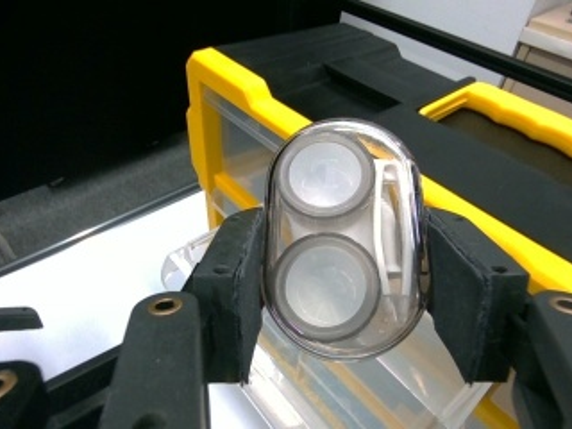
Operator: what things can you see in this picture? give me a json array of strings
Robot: ["clear oval case with two round compartments", "black and yellow organizer with clear drawers", "black gripper fingers", "white table"]
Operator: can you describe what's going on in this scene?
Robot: a black gripper is holding a clear oval case with two round parts and a white piece inside. behind it is a black and yellow organizer with clear plastic drawers, and one of them looks pulled open. it all seems to be on or over a white table.
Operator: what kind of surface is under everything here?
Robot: it looks like a plain white tabletop.
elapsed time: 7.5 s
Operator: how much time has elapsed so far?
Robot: 7.5 seconds have elapsed.
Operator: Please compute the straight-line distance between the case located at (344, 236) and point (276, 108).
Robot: 16.0 centimeters
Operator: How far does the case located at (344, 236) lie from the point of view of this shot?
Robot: 7.9 centimeters
